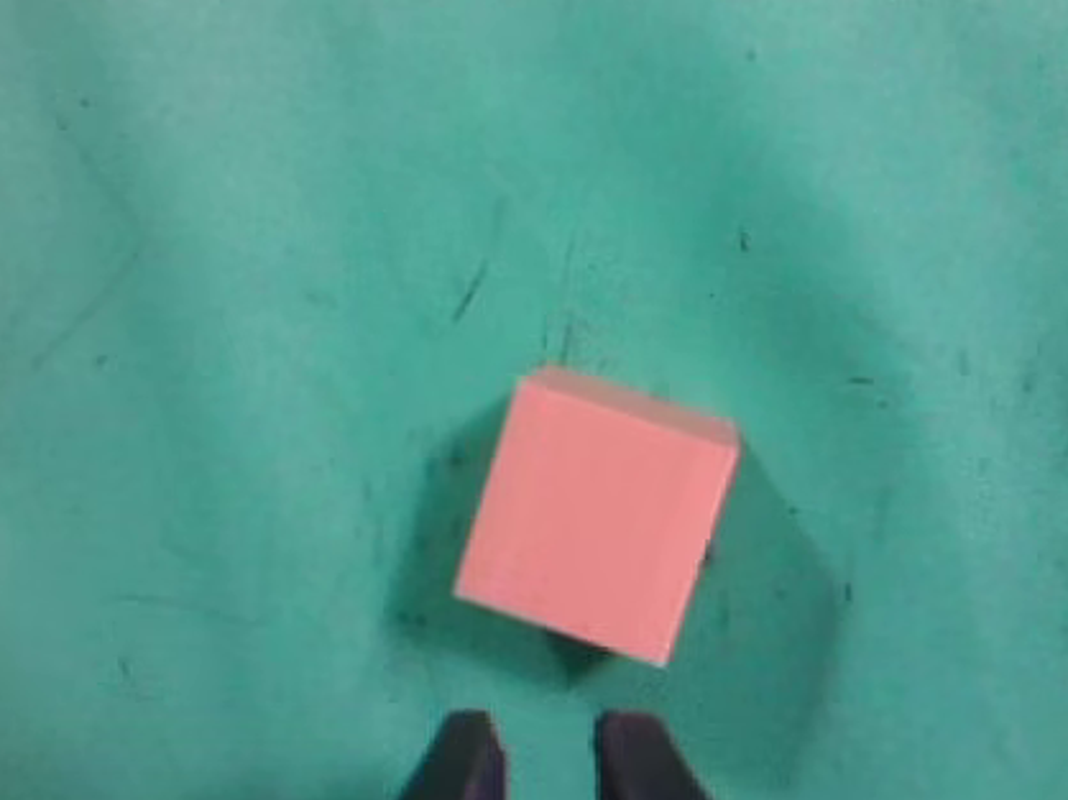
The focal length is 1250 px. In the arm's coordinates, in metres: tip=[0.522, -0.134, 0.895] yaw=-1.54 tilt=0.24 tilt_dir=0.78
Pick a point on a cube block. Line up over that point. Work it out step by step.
Cube block: pixel (596, 512)
Where the gripper would land: (589, 563)
Gap right in the image ~ 0.001 m
Gap up in the image ~ 0.007 m
Image right, in the arm's axes = (cos(yaw), sin(yaw)) = (cos(-1.54), sin(-1.54)) = (0.031, -1.000)
Image up, in the arm's axes = (-sin(yaw), cos(yaw)) = (1.000, 0.031)
Move = gap right * image right + gap up * image up = 0.001 * (0.031, -1.000) + 0.007 * (1.000, 0.031) = (0.007, -0.001) m
Target = tip + move = (0.522, -0.134) + (0.007, -0.001) = (0.529, -0.135) m
Distance to move = sqrt(0.007**2 + (-0.001)**2) = 0.007 m
Lined up before the move (within 0.02 m)? 0.007 < 0.02, so yes
